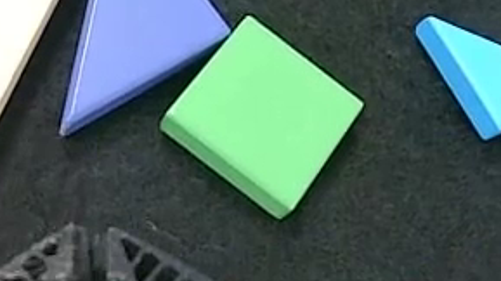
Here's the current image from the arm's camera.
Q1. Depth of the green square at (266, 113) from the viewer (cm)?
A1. 17.9 cm.

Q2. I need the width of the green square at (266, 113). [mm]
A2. 35 mm.

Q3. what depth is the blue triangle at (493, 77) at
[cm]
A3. 19.9 cm.

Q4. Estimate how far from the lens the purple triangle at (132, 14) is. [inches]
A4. 7.2 in.

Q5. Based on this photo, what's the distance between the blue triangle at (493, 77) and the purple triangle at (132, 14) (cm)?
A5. 9.3 cm.

